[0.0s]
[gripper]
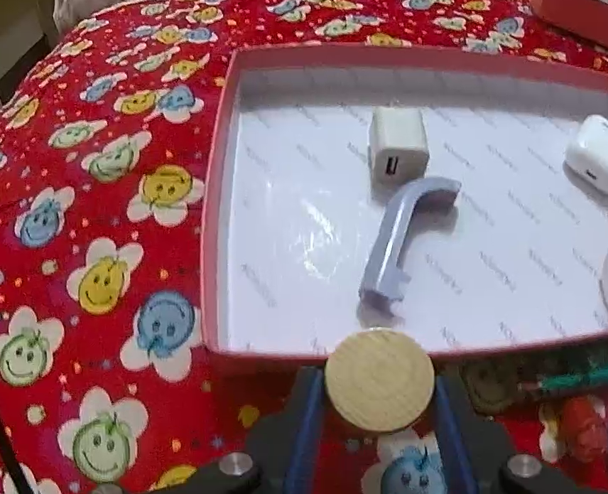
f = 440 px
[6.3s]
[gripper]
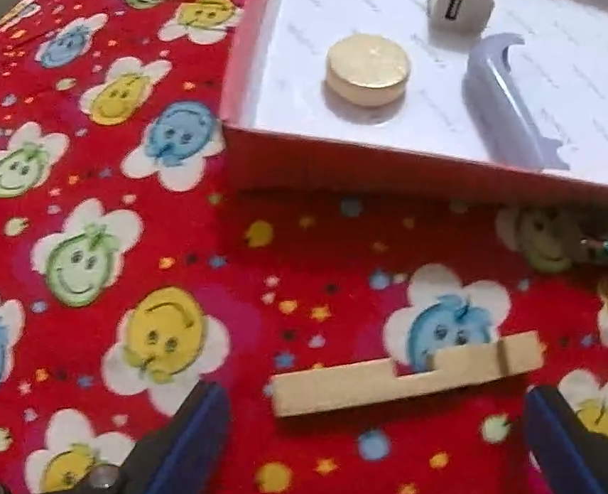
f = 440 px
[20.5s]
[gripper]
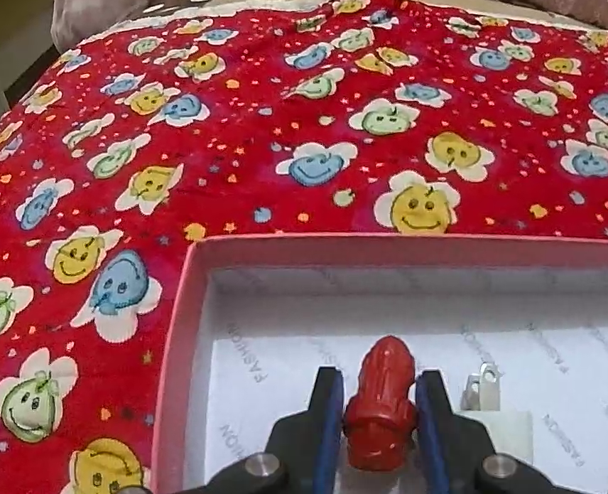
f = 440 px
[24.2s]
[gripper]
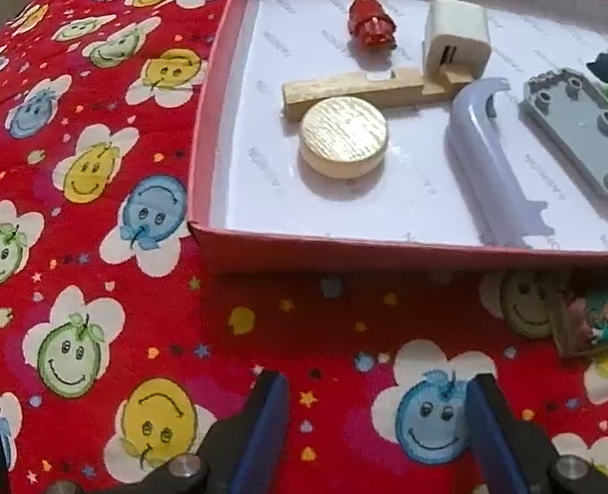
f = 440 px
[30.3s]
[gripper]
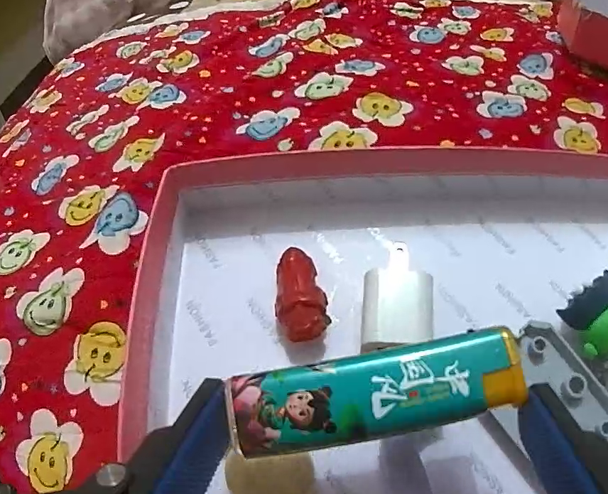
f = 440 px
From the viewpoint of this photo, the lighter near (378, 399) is four inches away.
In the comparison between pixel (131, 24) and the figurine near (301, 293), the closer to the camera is the figurine near (301, 293).
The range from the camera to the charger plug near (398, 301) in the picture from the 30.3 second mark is six inches.
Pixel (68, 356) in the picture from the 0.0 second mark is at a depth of seven inches.
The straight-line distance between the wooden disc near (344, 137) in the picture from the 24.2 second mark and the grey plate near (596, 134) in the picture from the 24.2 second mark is four inches.
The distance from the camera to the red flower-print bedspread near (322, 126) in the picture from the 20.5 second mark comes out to nine inches.
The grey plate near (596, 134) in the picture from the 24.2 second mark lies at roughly six inches from the camera.
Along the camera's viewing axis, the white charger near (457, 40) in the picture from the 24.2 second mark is six inches out.
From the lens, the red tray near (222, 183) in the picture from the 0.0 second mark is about eight inches away.
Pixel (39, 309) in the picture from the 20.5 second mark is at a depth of six inches.
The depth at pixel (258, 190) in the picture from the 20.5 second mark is eight inches.
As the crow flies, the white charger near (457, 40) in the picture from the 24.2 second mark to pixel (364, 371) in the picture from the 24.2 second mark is five inches.
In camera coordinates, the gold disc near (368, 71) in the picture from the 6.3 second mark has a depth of six inches.
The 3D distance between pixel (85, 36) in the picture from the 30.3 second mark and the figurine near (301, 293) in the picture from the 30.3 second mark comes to twenty-seven inches.
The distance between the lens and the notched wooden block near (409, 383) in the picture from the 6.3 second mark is four inches.
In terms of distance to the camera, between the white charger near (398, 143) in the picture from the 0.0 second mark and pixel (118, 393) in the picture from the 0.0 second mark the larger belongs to the white charger near (398, 143) in the picture from the 0.0 second mark.
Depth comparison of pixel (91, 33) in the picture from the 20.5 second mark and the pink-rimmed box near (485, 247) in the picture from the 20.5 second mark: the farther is pixel (91, 33) in the picture from the 20.5 second mark.
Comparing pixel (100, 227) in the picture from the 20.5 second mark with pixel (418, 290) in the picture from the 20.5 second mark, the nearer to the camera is pixel (418, 290) in the picture from the 20.5 second mark.
